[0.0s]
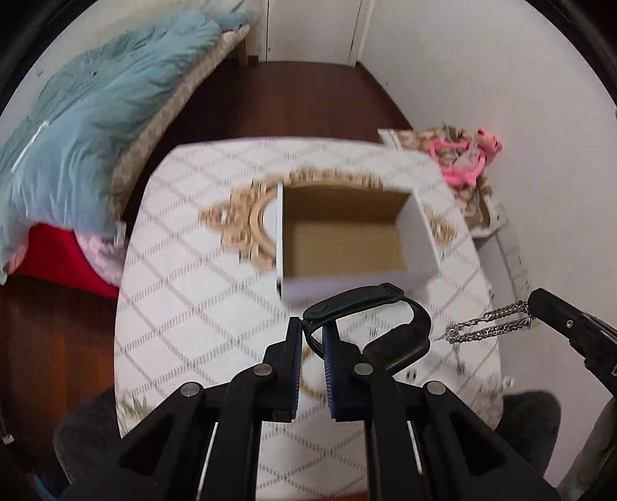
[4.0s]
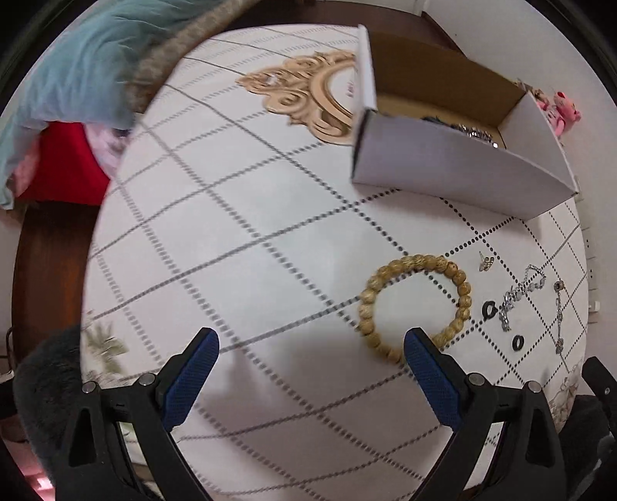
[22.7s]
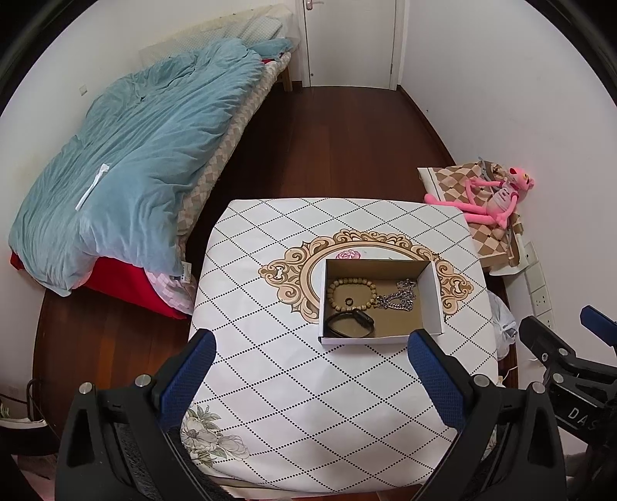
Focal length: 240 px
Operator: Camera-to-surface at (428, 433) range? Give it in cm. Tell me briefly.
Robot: About 26.9 cm from the camera.
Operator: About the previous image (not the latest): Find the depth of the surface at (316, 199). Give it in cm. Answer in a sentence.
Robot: I'd say 15.4 cm.
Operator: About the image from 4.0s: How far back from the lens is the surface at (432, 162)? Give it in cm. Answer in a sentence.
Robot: It's 11.6 cm away.
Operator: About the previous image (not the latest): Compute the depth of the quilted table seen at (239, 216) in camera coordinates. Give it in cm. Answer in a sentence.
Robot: It's about 15.2 cm away.
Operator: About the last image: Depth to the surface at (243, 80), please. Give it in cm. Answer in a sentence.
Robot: The depth is 74.6 cm.
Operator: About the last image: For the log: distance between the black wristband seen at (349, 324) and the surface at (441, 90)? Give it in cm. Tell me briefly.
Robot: 156.6 cm or so.
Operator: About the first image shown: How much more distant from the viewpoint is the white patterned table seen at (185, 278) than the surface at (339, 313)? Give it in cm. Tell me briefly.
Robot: Just about 15.2 cm.
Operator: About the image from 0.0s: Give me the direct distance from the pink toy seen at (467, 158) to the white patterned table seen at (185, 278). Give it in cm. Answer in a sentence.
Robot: It's about 90.6 cm.
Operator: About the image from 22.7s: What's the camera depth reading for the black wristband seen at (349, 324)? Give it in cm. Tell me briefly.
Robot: Looks like 36.9 cm.
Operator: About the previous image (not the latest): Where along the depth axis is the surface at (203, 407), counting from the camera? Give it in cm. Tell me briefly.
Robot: Maybe 12.5 cm.
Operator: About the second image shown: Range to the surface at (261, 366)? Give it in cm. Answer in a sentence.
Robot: I'd estimate 13.2 cm.
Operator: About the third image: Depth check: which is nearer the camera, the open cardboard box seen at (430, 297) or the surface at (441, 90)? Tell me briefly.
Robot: Looks like the open cardboard box seen at (430, 297).
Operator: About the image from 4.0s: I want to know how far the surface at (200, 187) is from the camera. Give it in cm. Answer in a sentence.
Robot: That's 15.8 cm.
